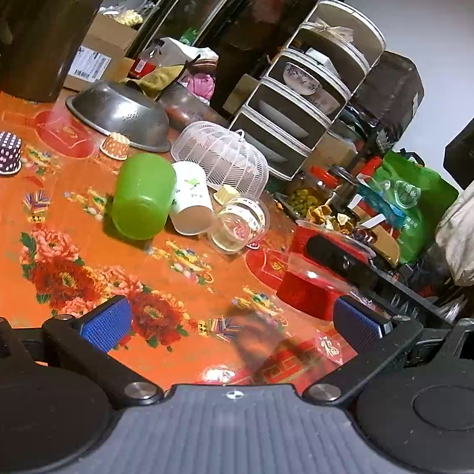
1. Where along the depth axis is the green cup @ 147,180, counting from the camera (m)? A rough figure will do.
0.30m
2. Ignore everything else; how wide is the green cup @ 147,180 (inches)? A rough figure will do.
2in
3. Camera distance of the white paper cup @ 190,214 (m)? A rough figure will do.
0.36m
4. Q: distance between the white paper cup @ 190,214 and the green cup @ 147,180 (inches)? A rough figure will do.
3in
